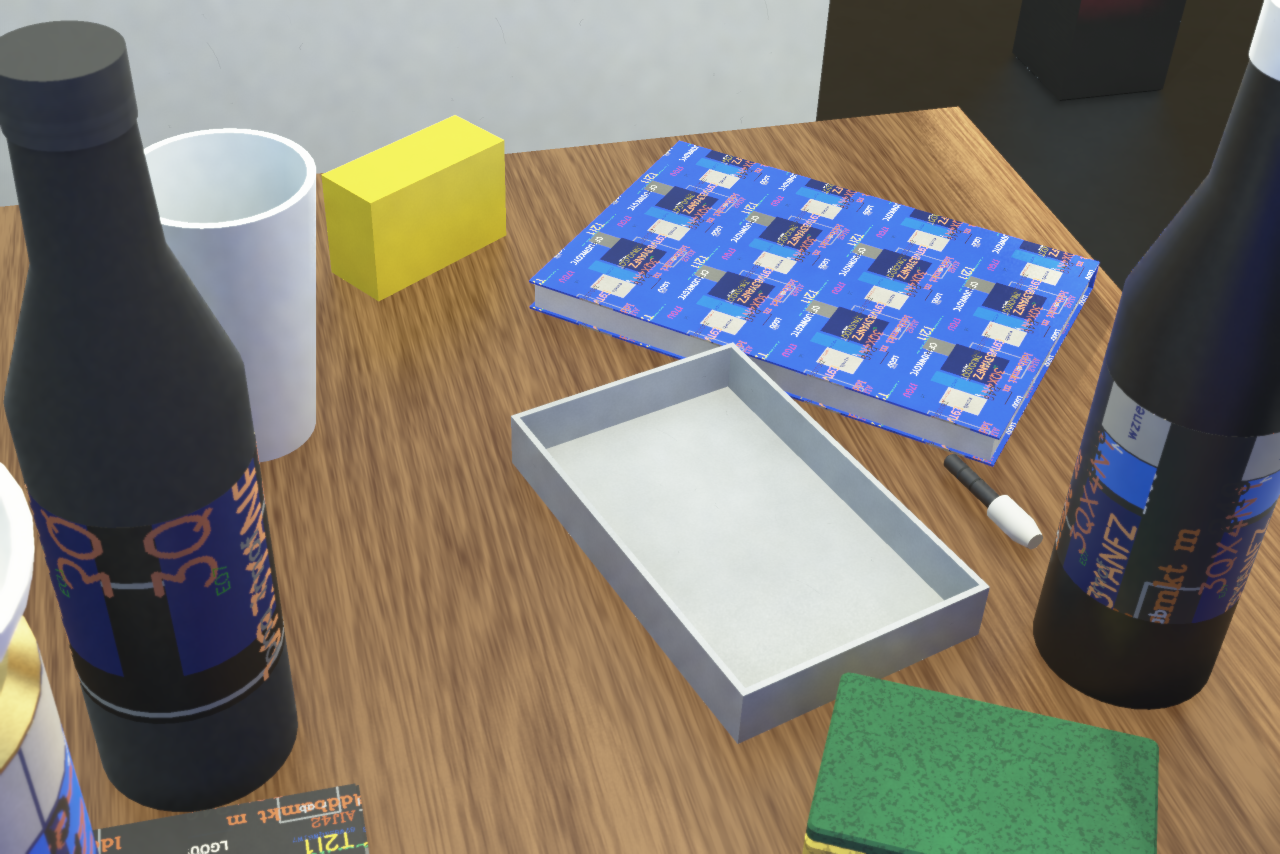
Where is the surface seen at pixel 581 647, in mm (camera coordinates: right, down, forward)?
(-20, 73, 534)

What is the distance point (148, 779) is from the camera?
1.536 feet

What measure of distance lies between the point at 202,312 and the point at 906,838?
237 millimetres

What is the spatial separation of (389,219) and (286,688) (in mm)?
248

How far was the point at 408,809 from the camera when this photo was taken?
0.480 meters

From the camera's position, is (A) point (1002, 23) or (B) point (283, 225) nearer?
(B) point (283, 225)

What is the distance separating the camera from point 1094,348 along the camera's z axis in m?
0.676

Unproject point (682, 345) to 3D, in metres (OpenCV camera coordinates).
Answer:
(0.017, -0.033, 0.657)

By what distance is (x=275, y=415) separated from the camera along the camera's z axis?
589 millimetres

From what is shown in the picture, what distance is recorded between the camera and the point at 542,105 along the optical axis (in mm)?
1016

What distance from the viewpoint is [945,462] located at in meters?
0.605

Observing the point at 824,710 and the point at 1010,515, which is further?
the point at 1010,515

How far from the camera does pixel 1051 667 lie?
53.3 centimetres

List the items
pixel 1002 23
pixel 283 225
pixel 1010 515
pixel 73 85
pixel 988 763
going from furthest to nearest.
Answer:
1. pixel 1002 23
2. pixel 1010 515
3. pixel 283 225
4. pixel 988 763
5. pixel 73 85

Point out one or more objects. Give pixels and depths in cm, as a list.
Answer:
- bottle (137, 445): 39.0 cm
- block (415, 206): 67.5 cm

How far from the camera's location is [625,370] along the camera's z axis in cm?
65.3

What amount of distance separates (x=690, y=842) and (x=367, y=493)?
190 mm

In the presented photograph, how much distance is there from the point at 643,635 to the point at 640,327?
166 millimetres
